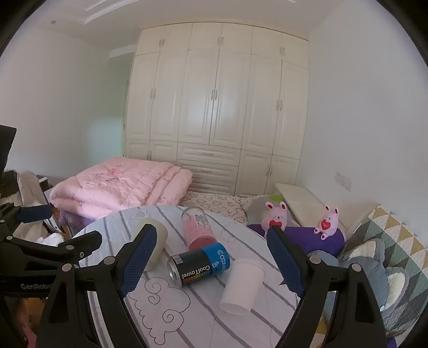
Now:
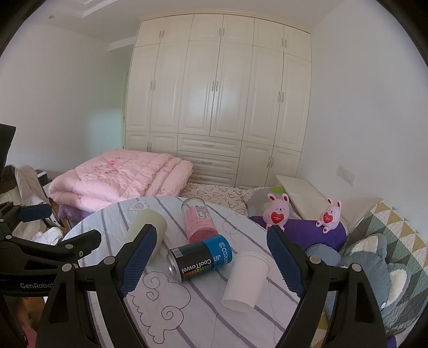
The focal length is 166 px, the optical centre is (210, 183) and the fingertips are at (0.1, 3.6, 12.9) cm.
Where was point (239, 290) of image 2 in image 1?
[237, 295]
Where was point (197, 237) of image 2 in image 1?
[196, 245]
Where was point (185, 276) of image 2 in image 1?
[185, 282]
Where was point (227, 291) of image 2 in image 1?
[225, 295]
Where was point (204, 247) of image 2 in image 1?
[203, 254]
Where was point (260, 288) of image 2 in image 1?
[256, 293]
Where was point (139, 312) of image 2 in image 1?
[141, 315]
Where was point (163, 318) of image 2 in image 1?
[163, 321]
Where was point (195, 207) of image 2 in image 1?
[194, 216]
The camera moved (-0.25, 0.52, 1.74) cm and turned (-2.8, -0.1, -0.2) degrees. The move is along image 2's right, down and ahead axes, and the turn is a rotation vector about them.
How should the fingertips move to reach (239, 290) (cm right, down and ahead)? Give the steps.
Same point in image 1: (237, 295)
Lens distortion: too large to triangulate
Depth by eye: about 20.6 cm
Right of the camera: about 4.3 cm
Down from the camera: about 15.9 cm
Offset = (right, down, depth) - fingertips = (4.3, 15.9, 20.6) - (0.1, 3.6, 12.9) = (4.2, 12.3, 7.7) cm
Between the fingers? no
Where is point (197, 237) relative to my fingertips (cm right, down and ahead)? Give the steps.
Same point in image 1: (196, 245)
Lens distortion: small
Corrected for the turn = (196, 245) rotated by (2.8, 0.1, 0.2) degrees = (196, 236)
Parallax in x = 196 - 197 = -1 px, too small to triangulate
Depth by eye: about 32.2 cm
Right of the camera: about -2.7 cm
Down from the camera: about 10.9 cm
Offset = (right, down, depth) - fingertips = (-2.7, 10.9, 32.2) - (0.1, 3.6, 12.9) = (-2.8, 7.3, 19.3) cm
Between the fingers? no
